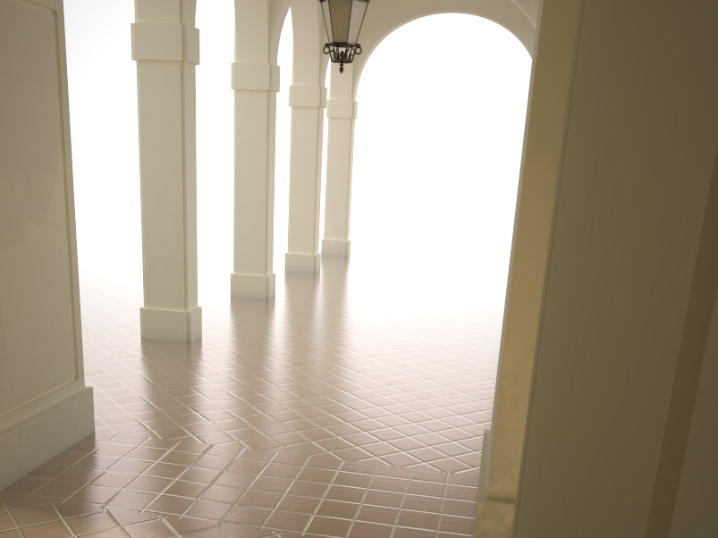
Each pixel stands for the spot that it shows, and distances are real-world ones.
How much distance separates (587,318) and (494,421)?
180 inches

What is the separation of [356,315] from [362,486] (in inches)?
289

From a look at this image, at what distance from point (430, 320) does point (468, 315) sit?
920 millimetres

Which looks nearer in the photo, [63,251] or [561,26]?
[561,26]

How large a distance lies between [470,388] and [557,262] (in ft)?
26.1

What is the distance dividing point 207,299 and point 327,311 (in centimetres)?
226

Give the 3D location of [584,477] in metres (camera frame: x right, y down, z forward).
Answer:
(0.21, 0.19, 0.72)

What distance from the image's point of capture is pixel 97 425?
23.4 feet

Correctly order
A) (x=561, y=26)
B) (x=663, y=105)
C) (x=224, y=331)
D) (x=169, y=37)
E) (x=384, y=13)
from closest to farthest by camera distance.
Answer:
(x=663, y=105) < (x=561, y=26) < (x=169, y=37) < (x=224, y=331) < (x=384, y=13)

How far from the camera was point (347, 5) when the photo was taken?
8018 millimetres

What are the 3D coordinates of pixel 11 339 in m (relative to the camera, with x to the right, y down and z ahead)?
(-2.61, 0.51, 5.80)

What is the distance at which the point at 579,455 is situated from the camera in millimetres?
766

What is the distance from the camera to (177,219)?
10.6m

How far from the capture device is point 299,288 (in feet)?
52.5

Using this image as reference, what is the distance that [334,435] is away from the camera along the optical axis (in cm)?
721

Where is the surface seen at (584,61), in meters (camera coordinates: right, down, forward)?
(0.35, -0.32, 1.31)

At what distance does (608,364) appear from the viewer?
26.2 inches

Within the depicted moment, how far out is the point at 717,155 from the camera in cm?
42

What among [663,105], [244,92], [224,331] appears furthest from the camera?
[244,92]

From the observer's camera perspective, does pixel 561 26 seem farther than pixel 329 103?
No

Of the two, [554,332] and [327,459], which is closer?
[554,332]

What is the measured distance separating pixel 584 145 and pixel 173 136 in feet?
32.2

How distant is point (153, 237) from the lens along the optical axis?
10657mm
